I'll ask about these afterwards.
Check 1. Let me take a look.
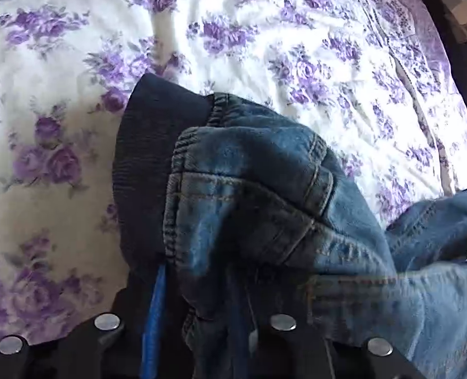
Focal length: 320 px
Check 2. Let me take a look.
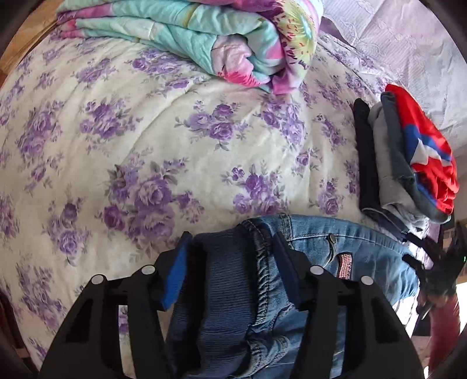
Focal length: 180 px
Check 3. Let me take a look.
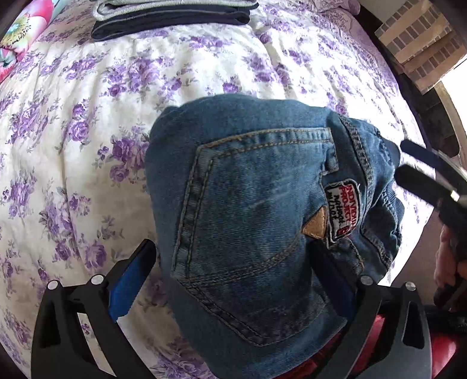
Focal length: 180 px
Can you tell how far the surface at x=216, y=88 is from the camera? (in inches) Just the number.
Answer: 6.2
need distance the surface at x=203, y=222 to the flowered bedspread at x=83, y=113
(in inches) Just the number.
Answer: 6.4
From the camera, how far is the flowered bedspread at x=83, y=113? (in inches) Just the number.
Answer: 4.7
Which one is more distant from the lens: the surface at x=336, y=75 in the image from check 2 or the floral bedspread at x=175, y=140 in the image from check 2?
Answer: surface at x=336, y=75 in the image from check 2
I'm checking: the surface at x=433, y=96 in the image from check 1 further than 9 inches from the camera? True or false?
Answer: true
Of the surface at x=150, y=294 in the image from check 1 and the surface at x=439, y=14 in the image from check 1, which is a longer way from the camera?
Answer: surface at x=439, y=14 in the image from check 1
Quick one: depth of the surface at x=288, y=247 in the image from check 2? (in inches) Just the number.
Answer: 3.9
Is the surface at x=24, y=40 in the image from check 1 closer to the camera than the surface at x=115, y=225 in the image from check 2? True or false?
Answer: false
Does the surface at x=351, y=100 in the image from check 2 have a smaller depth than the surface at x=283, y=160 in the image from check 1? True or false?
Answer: false
